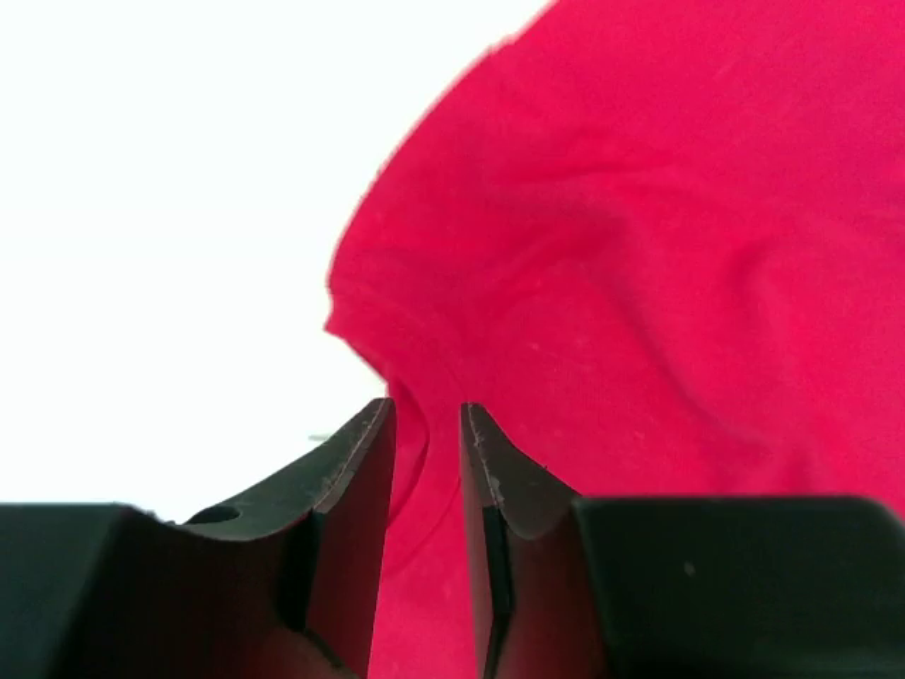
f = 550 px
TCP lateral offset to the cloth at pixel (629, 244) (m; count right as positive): 0.089
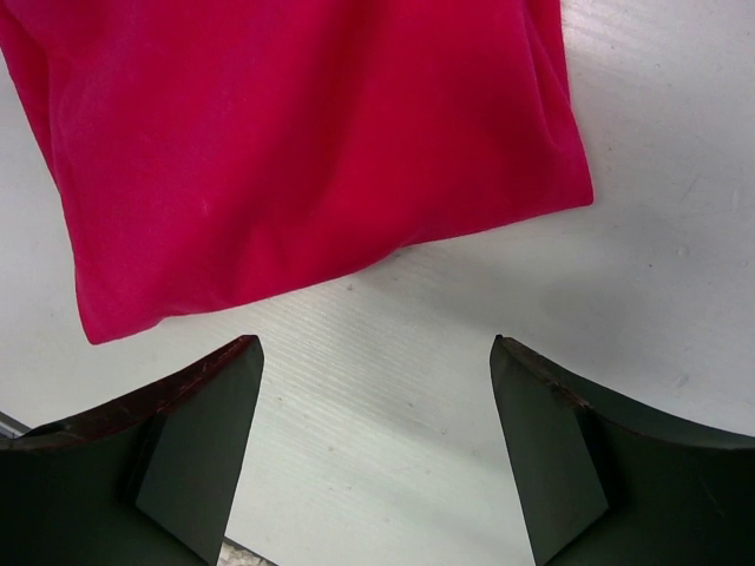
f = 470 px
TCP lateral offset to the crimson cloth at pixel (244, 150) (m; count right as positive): -0.043
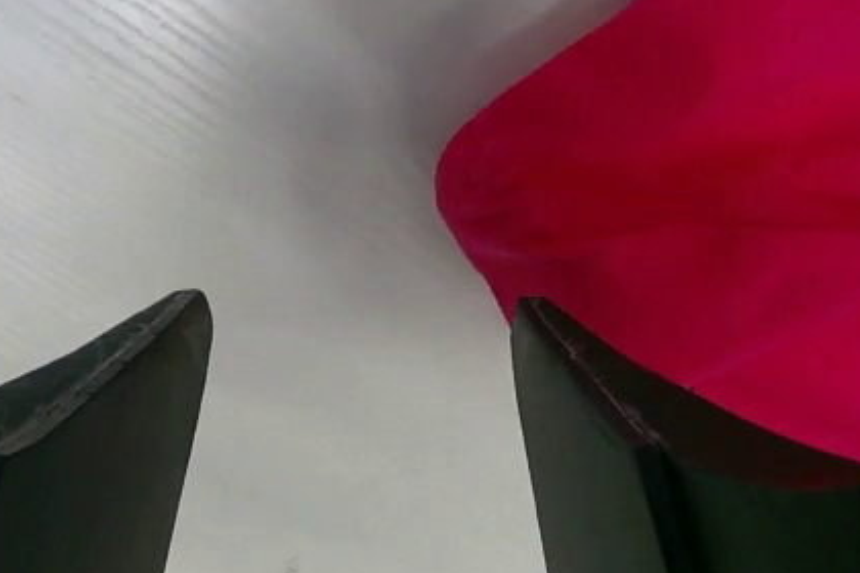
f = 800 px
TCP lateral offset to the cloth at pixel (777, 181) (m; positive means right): 0.091
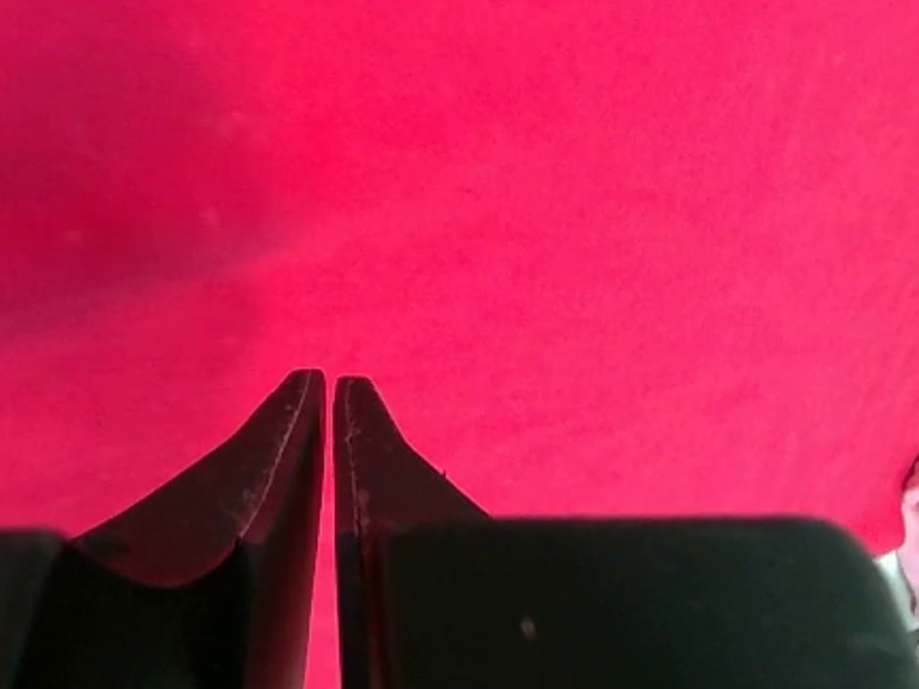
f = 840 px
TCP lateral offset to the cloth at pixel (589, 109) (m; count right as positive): 0.062
